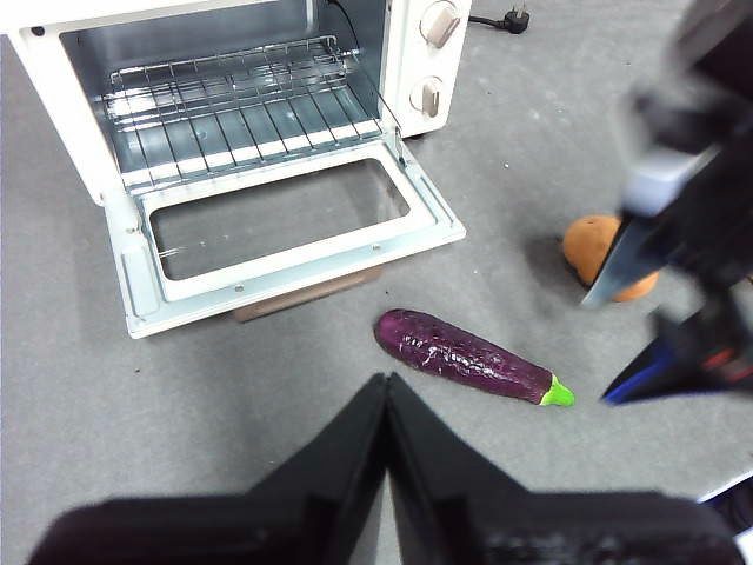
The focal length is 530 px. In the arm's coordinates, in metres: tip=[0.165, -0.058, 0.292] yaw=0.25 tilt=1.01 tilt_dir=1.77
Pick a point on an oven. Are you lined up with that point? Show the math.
Oven: pixel (417, 47)
Spot straight below the gripper: below the picture
Offset right in the picture ≈ 0.041 m
Offset up in the picture ≈ 0.418 m
Picture right, in the arm's axes = (cos(yaw), sin(yaw)) = (cos(0.25), sin(0.25)) = (0.969, 0.247)
Picture up, in the arm's axes = (-sin(yaw), cos(yaw)) = (-0.247, 0.969)
Move = offset right × picture right + offset up × picture up = 0.041 × (0.969, 0.247) + 0.418 × (-0.247, 0.969) = (-0.064, 0.415) m
Target = tip + move = (0.165, -0.058) + (-0.064, 0.415) = (0.101, 0.357) m
Distance to move = √((-0.064)² + 0.415²) = 0.420 m
Lined up (within 0.02 m)? 0.420 ≥ 0.02, so no
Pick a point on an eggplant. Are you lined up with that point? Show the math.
Eggplant: pixel (465, 356)
Spot straight below the gripper: below the picture
Offset right in the picture ≈ 0.082 m
Offset up in the picture ≈ 0.164 m
Picture right, in the arm's axes = (cos(yaw), sin(yaw)) = (cos(0.25), sin(0.25)) = (0.969, 0.247)
Picture up, in the arm's axes = (-sin(yaw), cos(yaw)) = (-0.247, 0.969)
Move = offset right × picture right + offset up × picture up = 0.082 × (0.969, 0.247) + 0.164 × (-0.247, 0.969) = (0.039, 0.179) m
Target = tip + move = (0.165, -0.058) + (0.039, 0.179) = (0.204, 0.121) m
Distance to move = √(0.039² + 0.179²) = 0.183 m
Lined up (within 0.02 m)? 0.183 ≥ 0.02, so no
